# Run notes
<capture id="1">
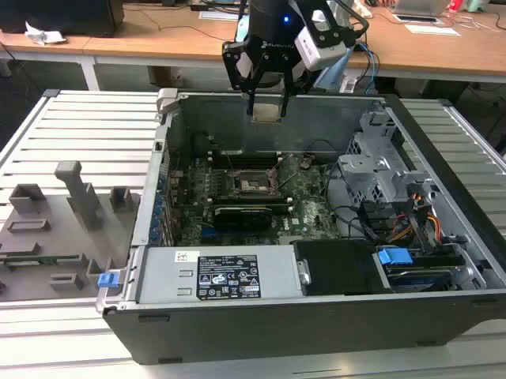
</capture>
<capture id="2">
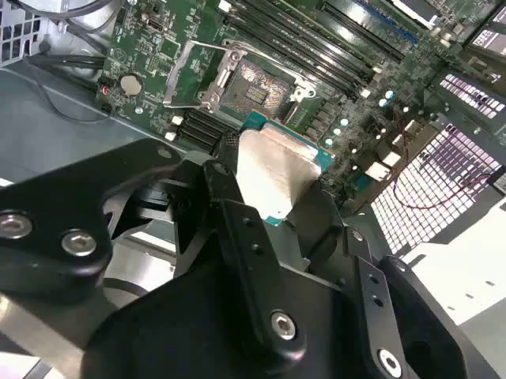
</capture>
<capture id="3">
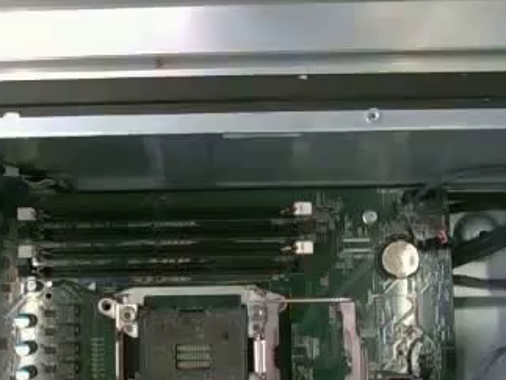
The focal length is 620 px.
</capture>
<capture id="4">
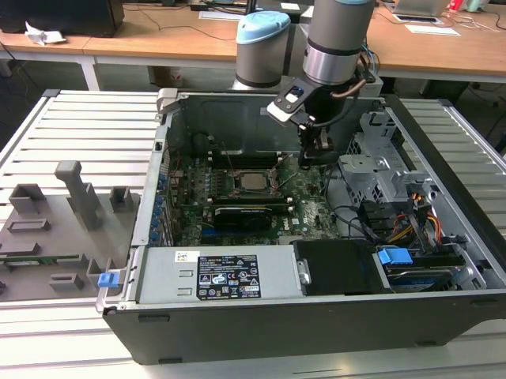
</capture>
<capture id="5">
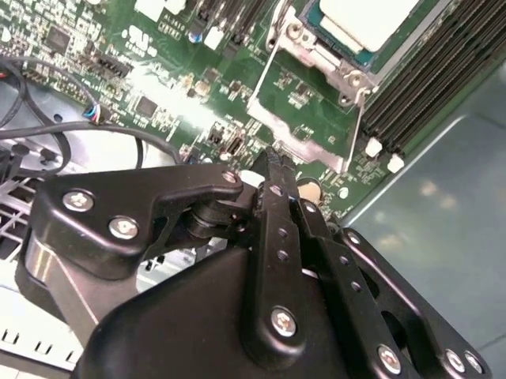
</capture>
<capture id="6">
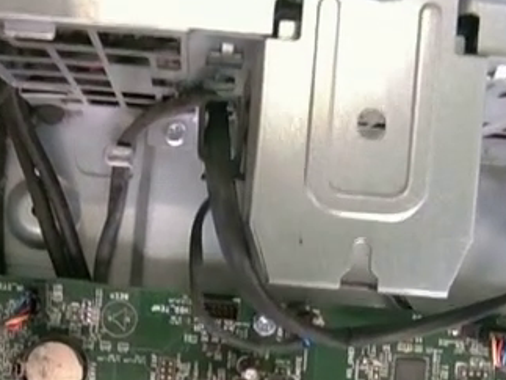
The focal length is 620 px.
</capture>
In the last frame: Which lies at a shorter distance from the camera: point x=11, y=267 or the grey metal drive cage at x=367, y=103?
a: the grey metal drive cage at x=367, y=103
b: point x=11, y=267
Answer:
a
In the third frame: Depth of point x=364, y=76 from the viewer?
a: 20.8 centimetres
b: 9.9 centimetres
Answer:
a
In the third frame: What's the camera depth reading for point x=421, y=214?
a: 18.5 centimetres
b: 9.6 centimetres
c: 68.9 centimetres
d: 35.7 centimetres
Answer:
d
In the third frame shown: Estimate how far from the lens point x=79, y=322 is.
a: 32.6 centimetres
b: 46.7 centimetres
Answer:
a
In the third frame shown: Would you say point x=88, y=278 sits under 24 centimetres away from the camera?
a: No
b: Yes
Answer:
a
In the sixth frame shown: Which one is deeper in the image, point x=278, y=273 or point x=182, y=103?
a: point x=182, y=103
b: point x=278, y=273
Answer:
a
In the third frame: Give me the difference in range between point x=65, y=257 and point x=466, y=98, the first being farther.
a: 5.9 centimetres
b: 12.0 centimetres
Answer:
b
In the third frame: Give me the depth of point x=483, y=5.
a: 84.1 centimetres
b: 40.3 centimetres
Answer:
b
